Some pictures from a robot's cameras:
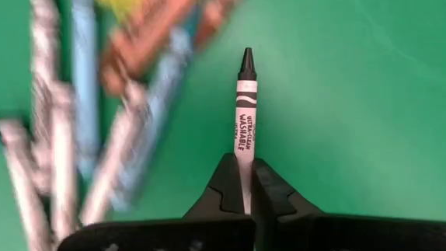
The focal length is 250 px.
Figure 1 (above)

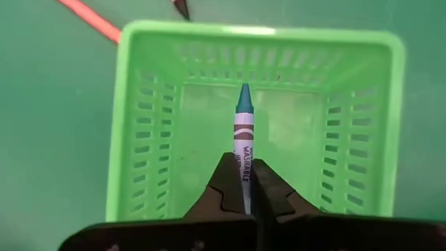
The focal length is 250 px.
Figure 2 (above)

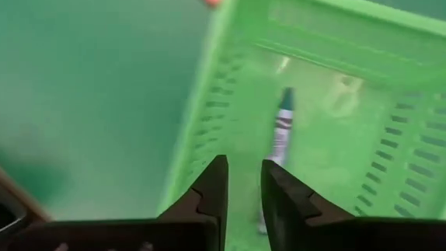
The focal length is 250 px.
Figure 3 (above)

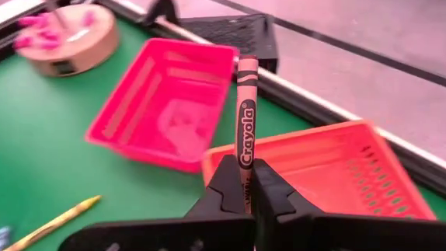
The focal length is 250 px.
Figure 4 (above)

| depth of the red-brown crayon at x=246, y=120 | 10.1 centimetres |
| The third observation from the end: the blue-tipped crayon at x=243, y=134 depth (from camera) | 10.7 centimetres |
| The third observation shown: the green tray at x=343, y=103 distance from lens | 15.5 centimetres |
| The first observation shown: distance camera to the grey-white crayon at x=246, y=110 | 11.4 centimetres |
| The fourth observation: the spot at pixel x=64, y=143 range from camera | 29.8 centimetres |
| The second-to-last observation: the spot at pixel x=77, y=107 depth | 18.4 centimetres |
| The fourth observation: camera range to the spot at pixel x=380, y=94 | 134.9 centimetres |
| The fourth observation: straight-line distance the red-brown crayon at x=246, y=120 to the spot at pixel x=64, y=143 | 28.1 centimetres |
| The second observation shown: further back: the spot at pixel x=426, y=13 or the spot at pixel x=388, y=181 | the spot at pixel x=426, y=13 |
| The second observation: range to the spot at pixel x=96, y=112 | 18.4 centimetres |
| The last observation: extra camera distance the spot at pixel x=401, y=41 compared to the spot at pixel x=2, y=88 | 123.7 centimetres |
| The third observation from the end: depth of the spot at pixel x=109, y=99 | 18.5 centimetres |
